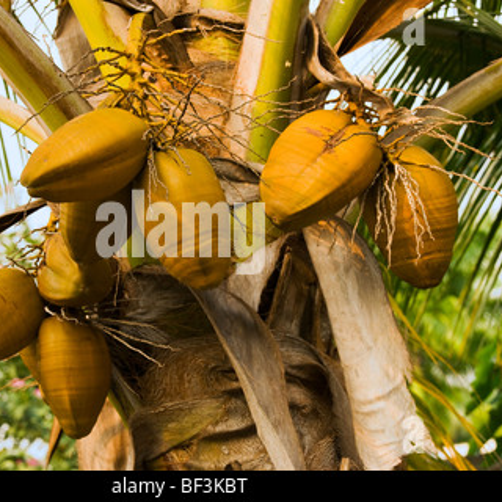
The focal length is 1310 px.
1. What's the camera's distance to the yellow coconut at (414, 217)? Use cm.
Maybe 221.0 centimeters.
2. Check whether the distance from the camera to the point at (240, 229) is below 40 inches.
no
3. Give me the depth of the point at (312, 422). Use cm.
About 259.6 centimeters.
